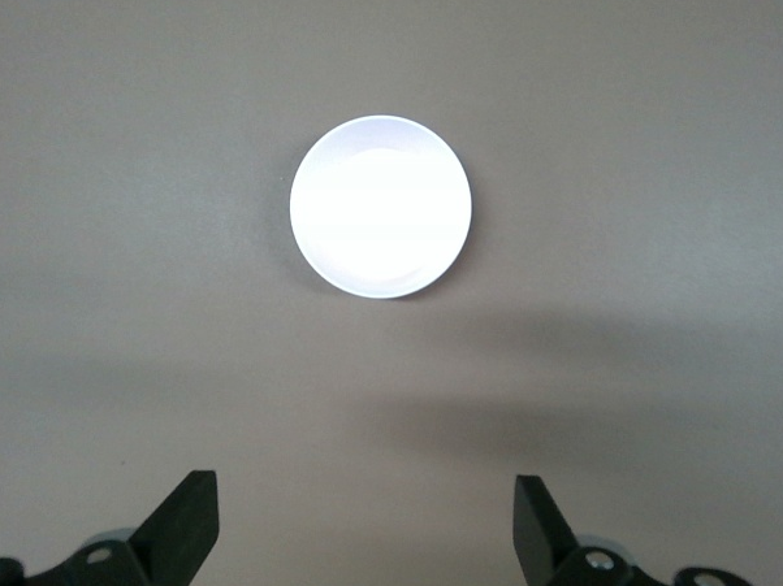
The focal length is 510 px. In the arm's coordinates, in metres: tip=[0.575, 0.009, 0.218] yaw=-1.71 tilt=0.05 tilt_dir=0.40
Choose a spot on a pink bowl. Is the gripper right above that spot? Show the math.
Pink bowl: pixel (381, 208)
Where the gripper would land: (392, 380)
Error right in the picture ~ -0.005 m
Error up in the picture ~ 0.130 m
Picture right, in the arm's axes = (cos(yaw), sin(yaw)) = (cos(-1.71), sin(-1.71)) = (-0.139, -0.990)
Picture up, in the arm's axes = (-sin(yaw), cos(yaw)) = (0.990, -0.139)
Move = error right * picture right + error up * picture up = -0.005 * (-0.139, -0.990) + 0.130 * (0.990, -0.139) = (0.129, -0.013) m
Target = tip + move = (0.575, 0.009) + (0.129, -0.013) = (0.704, -0.004) m
Length of the move = sqrt(0.129**2 + (-0.013)**2) = 0.130 m
Lined up (within 0.02 m)? 0.130 >= 0.02, so no
